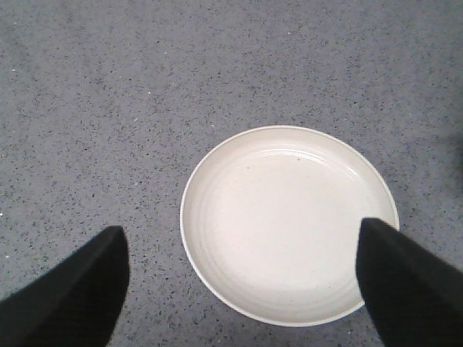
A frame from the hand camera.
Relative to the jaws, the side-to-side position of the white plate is 1.6 inches to the right.
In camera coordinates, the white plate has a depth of 15.1 inches.
